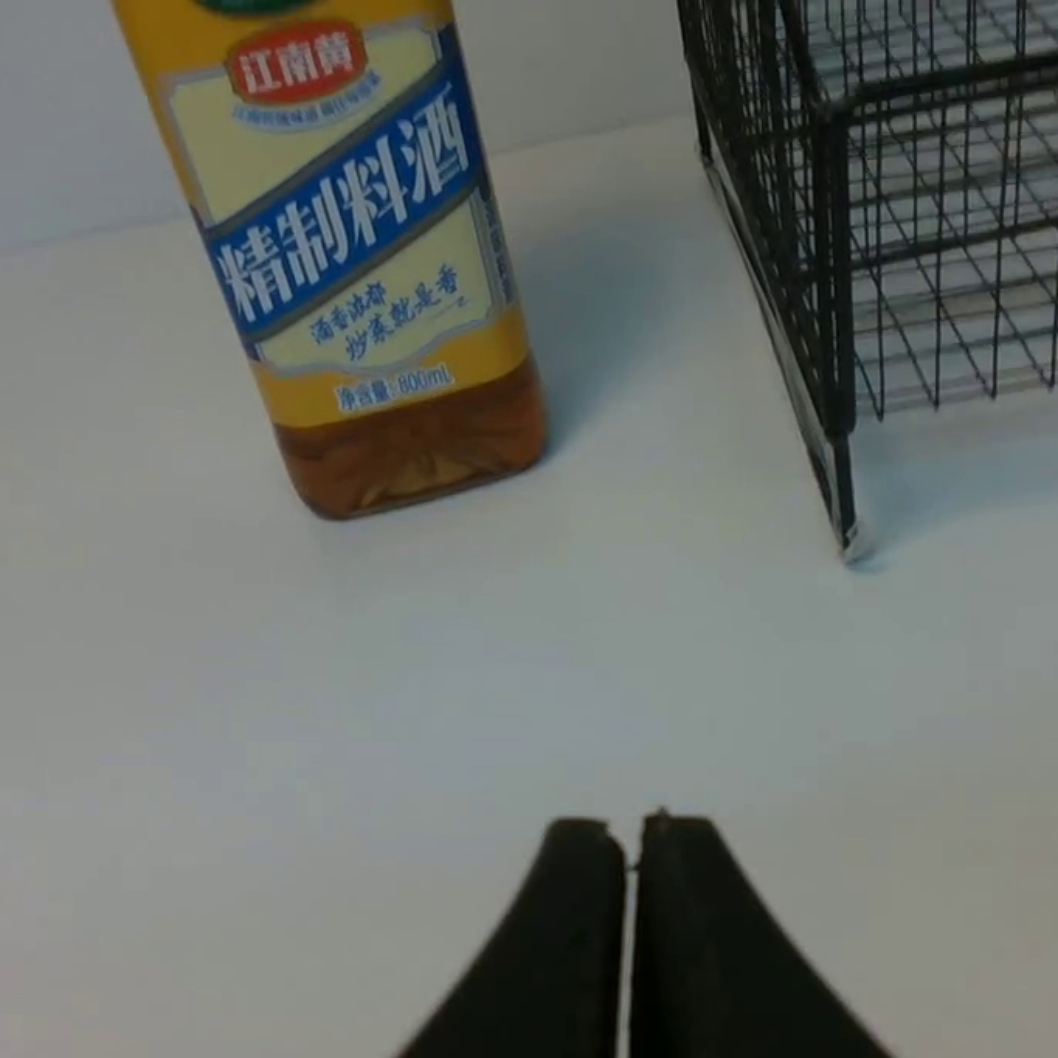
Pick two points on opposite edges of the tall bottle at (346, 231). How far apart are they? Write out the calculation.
Physical size ~ 7.3 cm
Edge pixels: (210, 263), (494, 198)
Size in pixels = sqrt((494 - 210)**2 + (263 - 198)**2) = 291 px
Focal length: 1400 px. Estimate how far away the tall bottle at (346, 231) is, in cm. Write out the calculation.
Distance = focal length * physical size / size in pixels = 1400 * 7.3 / 291 = 35.1 cm
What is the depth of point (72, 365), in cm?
49.2
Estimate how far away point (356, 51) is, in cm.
32.6
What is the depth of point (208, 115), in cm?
32.8
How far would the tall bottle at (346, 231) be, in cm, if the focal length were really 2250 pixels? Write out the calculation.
Distance = focal length * physical size / size in pixels = 2250 * 7.3 / 291 = 56.4 cm
